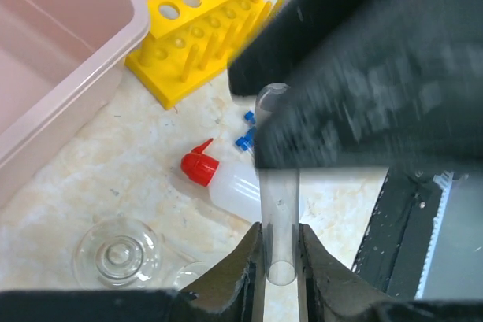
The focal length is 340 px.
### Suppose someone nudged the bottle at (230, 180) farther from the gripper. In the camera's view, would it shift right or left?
left

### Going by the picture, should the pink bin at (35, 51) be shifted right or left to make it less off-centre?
right

